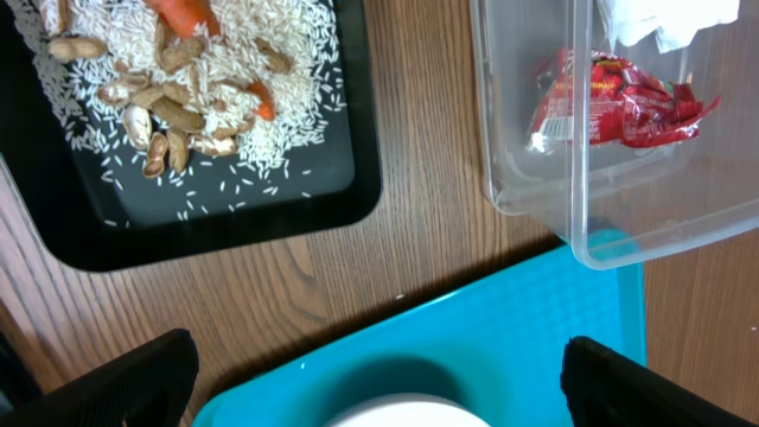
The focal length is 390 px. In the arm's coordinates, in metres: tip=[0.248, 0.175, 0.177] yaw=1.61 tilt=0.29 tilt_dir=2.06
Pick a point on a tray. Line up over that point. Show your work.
Tray: at (109, 229)
Spot straight below the gripper: (311, 178)
Offset right in the picture ≈ -0.129 m
Offset up in the picture ≈ -0.027 m
Picture right, in the arm's axes = (cos(yaw), sin(yaw)) = (cos(1.61), sin(1.61)) = (-0.039, 0.999)
Picture up, in the arm's axes = (-sin(yaw), cos(yaw)) = (-0.999, -0.039)
Move = offset right * picture right + offset up * picture up = -0.129 * (-0.039, 0.999) + (-0.027) * (-0.999, -0.039) = (0.032, -0.128) m
Goal = tip + move = (0.248, 0.175) + (0.032, -0.128) = (0.280, 0.047) m
Length of the move = sqrt(0.032^2 + (-0.128)^2) = 0.132 m
Lined up already (within 0.02 m)? 0.132 >= 0.02, so no
